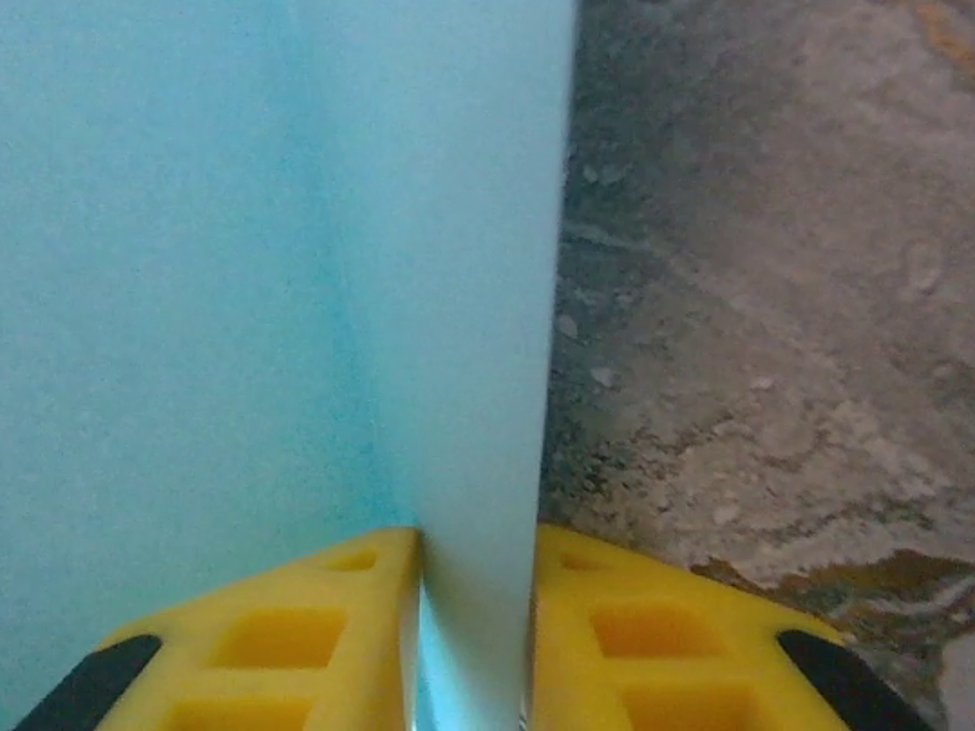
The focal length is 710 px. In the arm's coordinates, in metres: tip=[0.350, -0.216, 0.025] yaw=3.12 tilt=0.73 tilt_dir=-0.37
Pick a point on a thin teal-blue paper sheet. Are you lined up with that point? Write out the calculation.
Thin teal-blue paper sheet: pixel (194, 225)
Going straight down, the gripper lands at: (465, 564)
Offset right in the picture ≈ -0.039 m
Offset up in the picture ≈ 0.043 m
Picture right, in the arm's axes = (cos(yaw), sin(yaw)) = (cos(3.12), sin(3.12)) = (-1.000, 0.022)
Picture up, in the arm's axes = (-sin(yaw), cos(yaw)) = (-0.022, -1.000)
Move = offset right * picture right + offset up * picture up = -0.039 * (-1.000, 0.022) + 0.043 * (-0.022, -1.000) = (0.038, -0.044) m
Target = tip + move = (0.350, -0.216) + (0.038, -0.044) = (0.388, -0.260) m
Distance to move = sqrt(0.038^2 + (-0.044)^2) = 0.058 m
Lined up (within 0.02 m)? 0.058 >= 0.02, so no
